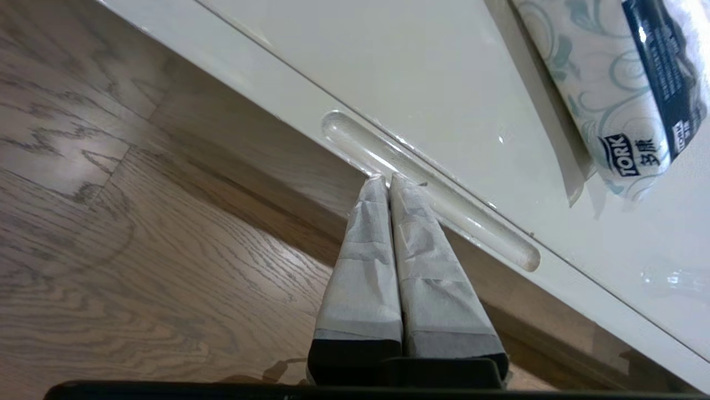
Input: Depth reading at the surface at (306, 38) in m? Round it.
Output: 0.13 metres
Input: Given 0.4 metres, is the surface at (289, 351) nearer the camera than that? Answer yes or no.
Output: No
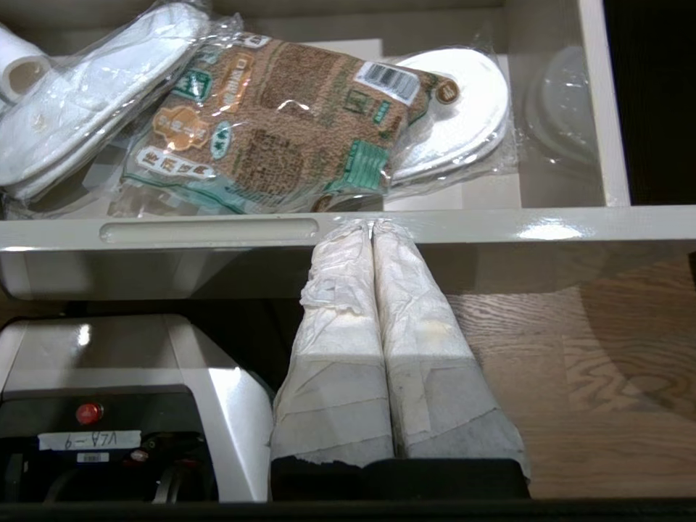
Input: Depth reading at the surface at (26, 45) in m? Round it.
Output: 0.47 metres
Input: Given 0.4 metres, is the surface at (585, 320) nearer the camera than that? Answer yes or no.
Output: No
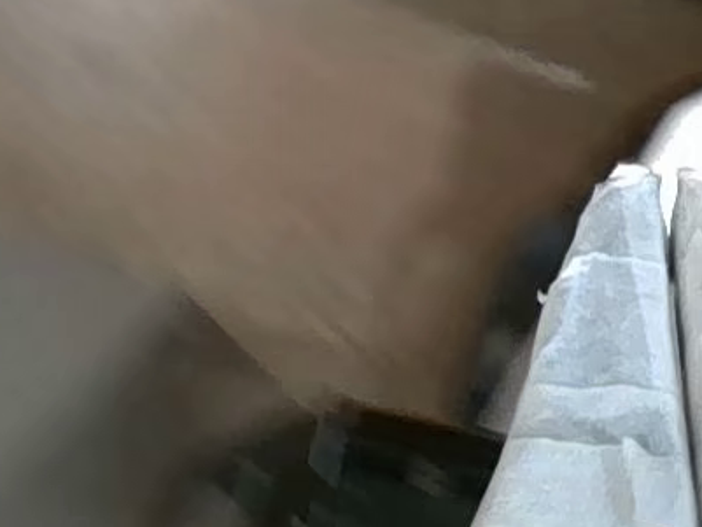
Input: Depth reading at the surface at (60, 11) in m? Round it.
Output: 0.94 metres
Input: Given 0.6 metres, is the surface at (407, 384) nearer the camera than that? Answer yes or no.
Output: No
